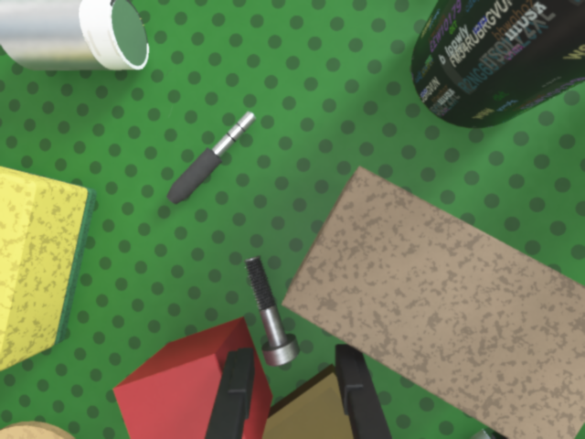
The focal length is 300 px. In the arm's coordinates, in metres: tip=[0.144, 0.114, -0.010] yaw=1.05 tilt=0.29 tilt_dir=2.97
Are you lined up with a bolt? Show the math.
Bolt: pixel (273, 326)
Going straight down, the gripper lands at: (301, 321)
Gap right in the picture ≈ -0.013 m
Gap up in the picture ≈ 0.003 m
Picture right, in the arm's axes = (cos(yaw), sin(yaw)) = (cos(1.05), sin(1.05)) = (0.498, 0.867)
Picture up, in the arm's axes = (-sin(yaw), cos(yaw)) = (-0.867, 0.498)
Move = gap right × picture right + gap up × picture up = -0.013 × (0.498, 0.867) + 0.003 × (-0.867, 0.498) = (-0.009, -0.010) m
Target = tip + move = (0.144, 0.114) + (-0.009, -0.010) = (0.135, 0.104) m
Distance to move = √((-0.009)² + (-0.010)²) = 0.013 m
Lined up (within 0.02 m)? 0.013 < 0.02, so yes
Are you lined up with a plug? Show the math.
Plug: pixel (207, 162)
Going straight down, the gripper lands at: (301, 321)
Gap right in the picture ≈ -0.045 m
Gap up in the picture ≈ 0.089 m
Picture right, in the arm's axes = (cos(yaw), sin(yaw)) = (cos(1.05), sin(1.05)) = (0.498, 0.867)
Picture up, in the arm's axes = (-sin(yaw), cos(yaw)) = (-0.867, 0.498)
Move = gap right × picture right + gap up × picture up = -0.045 × (0.498, 0.867) + 0.089 × (-0.867, 0.498) = (-0.100, 0.005) m
Target = tip + move = (0.144, 0.114) + (-0.100, 0.005) = (0.044, 0.119) m
Distance to move = √((-0.100)² + 0.005²) = 0.100 m
Lined up (within 0.02 m)? 0.100 ≥ 0.02, so no
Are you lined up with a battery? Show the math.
Battery: pixel (73, 34)
Going straight down, the gripper lands at: (301, 321)
Gap right in the picture ≈ -0.102 m
Gap up in the picture ≈ 0.150 m
Picture right, in the arm's axes = (cos(yaw), sin(yaw)) = (cos(1.05), sin(1.05)) = (0.498, 0.867)
Picture up, in the arm's axes = (-sin(yaw), cos(yaw)) = (-0.867, 0.498)
Move = gap right × picture right + gap up × picture up = -0.102 × (0.498, 0.867) + 0.150 × (-0.867, 0.498) = (-0.181, -0.014) m
Target = tip + move = (0.144, 0.114) + (-0.181, -0.014) = (-0.037, 0.100) m
Distance to move = √((-0.181)² + (-0.014)²) = 0.182 m
Lined up (within 0.02 m)? 0.182 ≥ 0.02, so no
